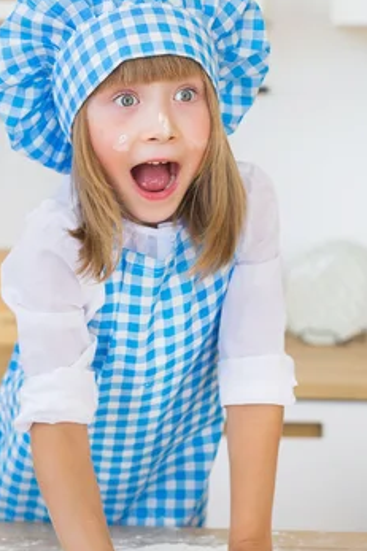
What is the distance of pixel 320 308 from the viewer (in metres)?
2.51

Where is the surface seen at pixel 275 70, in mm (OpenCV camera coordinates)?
(185, -412, 2690)

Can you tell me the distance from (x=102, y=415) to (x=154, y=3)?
44 centimetres

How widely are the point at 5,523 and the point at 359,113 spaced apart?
1479mm

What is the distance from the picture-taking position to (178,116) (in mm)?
1277

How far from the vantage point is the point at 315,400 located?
2249mm

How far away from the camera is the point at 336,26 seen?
2663mm

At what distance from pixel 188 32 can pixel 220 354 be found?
36 centimetres

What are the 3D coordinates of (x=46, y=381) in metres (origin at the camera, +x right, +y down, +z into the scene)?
(-0.13, 0.10, 1.29)

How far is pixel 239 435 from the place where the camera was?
1.39m

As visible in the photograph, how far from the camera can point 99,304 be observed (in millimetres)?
1365

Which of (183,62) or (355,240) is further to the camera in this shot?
(355,240)

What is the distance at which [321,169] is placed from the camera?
2713mm

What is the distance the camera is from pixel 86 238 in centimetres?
134

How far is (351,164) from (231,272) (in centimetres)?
133

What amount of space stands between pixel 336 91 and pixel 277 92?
0.39 feet

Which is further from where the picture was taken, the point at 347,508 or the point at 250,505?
the point at 347,508

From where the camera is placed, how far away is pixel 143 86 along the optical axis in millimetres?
1276

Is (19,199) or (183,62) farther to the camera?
(19,199)

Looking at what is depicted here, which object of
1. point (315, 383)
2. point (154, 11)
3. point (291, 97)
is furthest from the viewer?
point (291, 97)

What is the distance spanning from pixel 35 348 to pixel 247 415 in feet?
0.78

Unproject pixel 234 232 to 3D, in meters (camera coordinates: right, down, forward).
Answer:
(0.05, -0.04, 1.39)

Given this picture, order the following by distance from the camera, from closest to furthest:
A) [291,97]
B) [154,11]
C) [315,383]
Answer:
[154,11]
[315,383]
[291,97]
